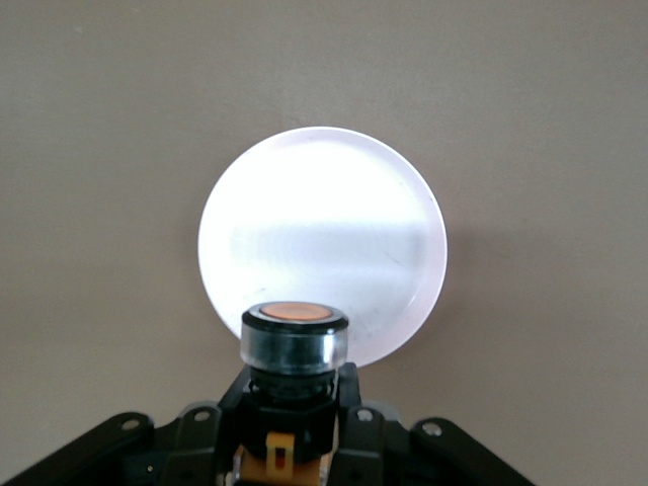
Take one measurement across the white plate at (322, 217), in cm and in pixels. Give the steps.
Physical span ≈ 18.1 cm
Opposite edges: (204, 212), (444, 269)
Span in pixels = √((444 − 204)² + (269 − 212)²) = 247 px
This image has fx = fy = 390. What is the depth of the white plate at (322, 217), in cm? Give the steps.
Distance from the camera = focal length × physical span ÷ span in pixels = 390 × 18.1 ÷ 247 = 28.6 cm
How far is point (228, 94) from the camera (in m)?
0.29
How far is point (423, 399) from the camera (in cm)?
32.0
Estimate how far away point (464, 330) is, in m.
0.31
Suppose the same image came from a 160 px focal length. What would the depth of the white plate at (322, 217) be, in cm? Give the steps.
Distance from the camera = focal length × physical span ÷ span in pixels = 160 × 18.1 ÷ 247 = 11.7 cm
